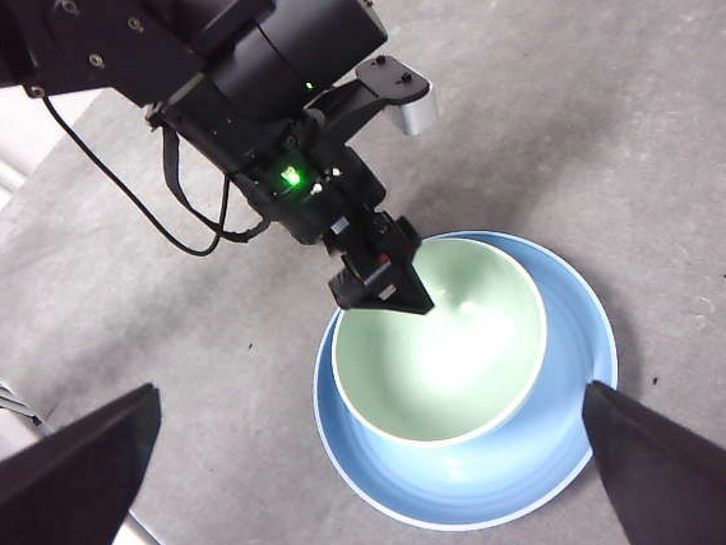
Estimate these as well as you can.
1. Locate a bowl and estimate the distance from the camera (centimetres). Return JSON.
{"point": [444, 355], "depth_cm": 39.6}
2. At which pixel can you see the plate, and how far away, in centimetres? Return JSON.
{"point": [565, 443], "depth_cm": 33.5}
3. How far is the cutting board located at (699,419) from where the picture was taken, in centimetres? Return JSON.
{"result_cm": null}
